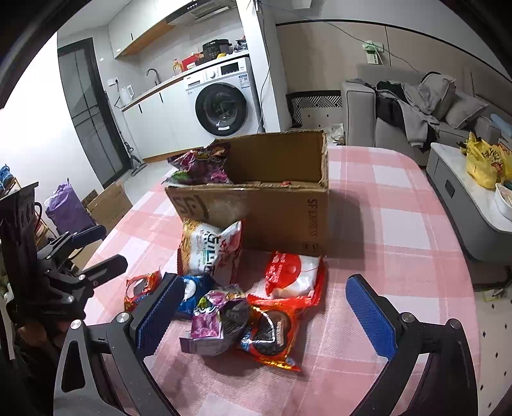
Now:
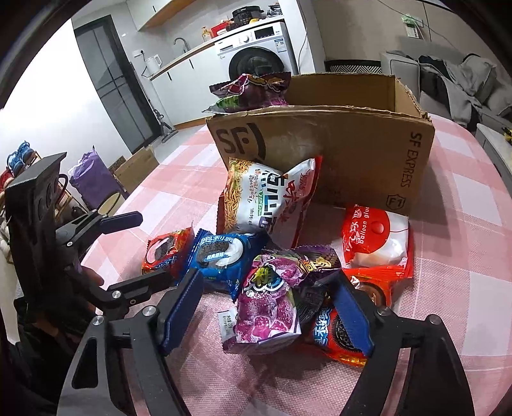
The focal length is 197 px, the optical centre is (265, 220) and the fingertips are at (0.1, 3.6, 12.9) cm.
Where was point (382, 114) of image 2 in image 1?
[284, 188]
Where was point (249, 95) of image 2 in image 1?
[194, 170]
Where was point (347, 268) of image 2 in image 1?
[267, 298]
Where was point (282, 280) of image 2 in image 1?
[214, 306]
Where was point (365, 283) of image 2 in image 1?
[277, 310]
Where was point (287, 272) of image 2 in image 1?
[216, 300]
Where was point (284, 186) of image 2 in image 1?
[219, 244]
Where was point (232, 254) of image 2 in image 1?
[188, 291]
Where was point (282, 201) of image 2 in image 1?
[218, 254]
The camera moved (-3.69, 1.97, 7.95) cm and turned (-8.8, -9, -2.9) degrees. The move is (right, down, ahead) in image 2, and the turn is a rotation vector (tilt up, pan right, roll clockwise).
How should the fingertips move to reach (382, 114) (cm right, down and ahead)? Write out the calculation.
In image 1: (284, 188)
Lens distortion: too large to triangulate
Depth by eye ≈ 11.8 cm
Right of the camera ≈ 9.3 cm
Down from the camera ≈ -8.5 cm
Offset = (right, down, depth) − fingertips = (9.3, -8.5, 11.8) − (0.1, 3.6, 12.9) = (9.2, -12.1, -1.1) cm
Would closing now pinch that exact spot? no
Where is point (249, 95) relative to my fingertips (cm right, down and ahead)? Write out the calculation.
In image 1: (194, 170)
Lens distortion: too large to triangulate
Depth by eye ≈ 18.4 cm
Right of the camera ≈ -1.8 cm
Down from the camera ≈ -13.8 cm
Offset = (right, down, depth) − fingertips = (-1.8, -13.8, 18.4) − (0.1, 3.6, 12.9) = (-1.9, -17.4, 5.5) cm
Would closing now pinch that exact spot? no
